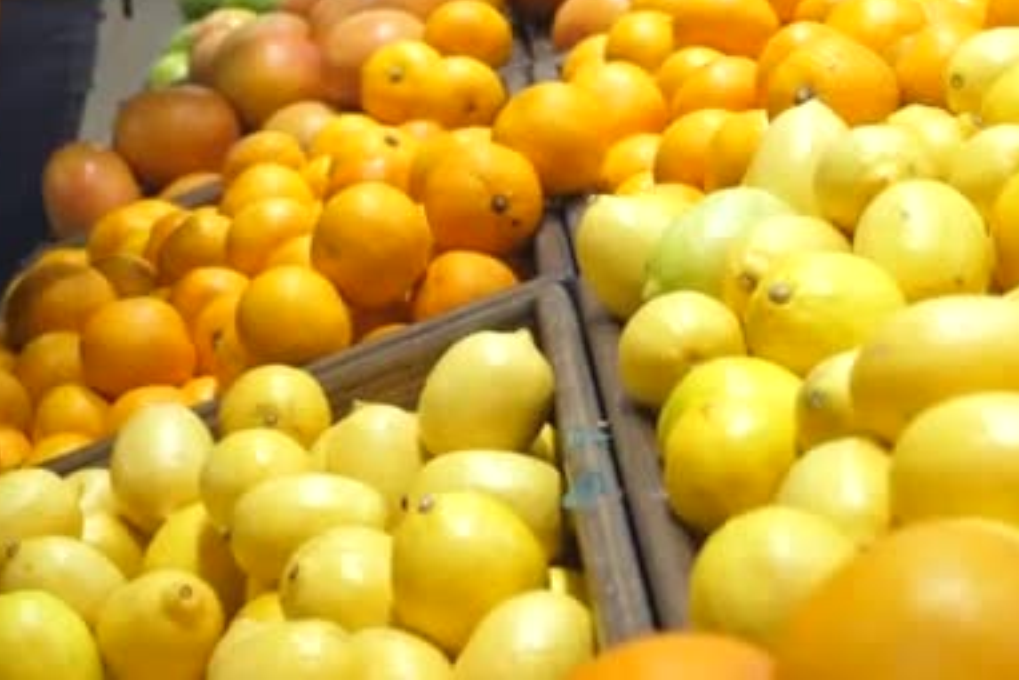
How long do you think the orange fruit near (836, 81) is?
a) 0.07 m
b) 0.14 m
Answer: a) 0.07 m
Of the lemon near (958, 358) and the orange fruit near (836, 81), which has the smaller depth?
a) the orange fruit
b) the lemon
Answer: b) the lemon
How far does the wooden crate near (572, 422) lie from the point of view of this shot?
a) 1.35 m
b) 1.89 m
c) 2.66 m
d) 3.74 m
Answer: a) 1.35 m
